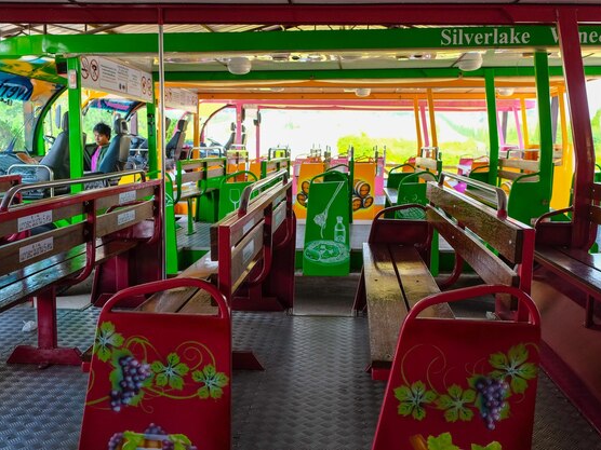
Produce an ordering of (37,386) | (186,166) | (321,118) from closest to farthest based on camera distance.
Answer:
(37,386), (186,166), (321,118)

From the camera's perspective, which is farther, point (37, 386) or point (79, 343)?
point (79, 343)

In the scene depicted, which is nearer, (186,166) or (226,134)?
(186,166)

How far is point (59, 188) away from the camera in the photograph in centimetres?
738

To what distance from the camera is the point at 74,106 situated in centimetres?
562

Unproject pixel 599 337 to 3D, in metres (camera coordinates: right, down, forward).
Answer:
(1.59, 0.60, 3.25)

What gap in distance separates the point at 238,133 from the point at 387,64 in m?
7.07

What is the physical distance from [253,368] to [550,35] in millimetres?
3957

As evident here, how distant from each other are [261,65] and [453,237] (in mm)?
5178

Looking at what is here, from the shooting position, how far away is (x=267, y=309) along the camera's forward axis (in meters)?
4.70

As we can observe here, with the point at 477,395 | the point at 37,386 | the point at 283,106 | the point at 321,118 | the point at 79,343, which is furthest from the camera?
the point at 321,118

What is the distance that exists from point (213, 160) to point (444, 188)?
4.35 metres

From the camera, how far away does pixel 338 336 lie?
163 inches

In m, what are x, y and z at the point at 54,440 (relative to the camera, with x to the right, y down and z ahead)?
(-1.08, 0.95, 2.71)

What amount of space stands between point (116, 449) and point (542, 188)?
4.68 m

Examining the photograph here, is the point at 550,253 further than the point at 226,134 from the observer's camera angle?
No

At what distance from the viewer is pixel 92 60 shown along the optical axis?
584 centimetres

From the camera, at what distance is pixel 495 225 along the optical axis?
2858mm

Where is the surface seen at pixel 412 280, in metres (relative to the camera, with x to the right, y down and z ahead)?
(0.67, 0.33, 3.68)

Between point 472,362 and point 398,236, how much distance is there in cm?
256

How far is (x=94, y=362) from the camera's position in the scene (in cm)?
231

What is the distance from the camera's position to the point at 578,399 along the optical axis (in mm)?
3056

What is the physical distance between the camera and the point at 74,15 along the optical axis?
13.7ft
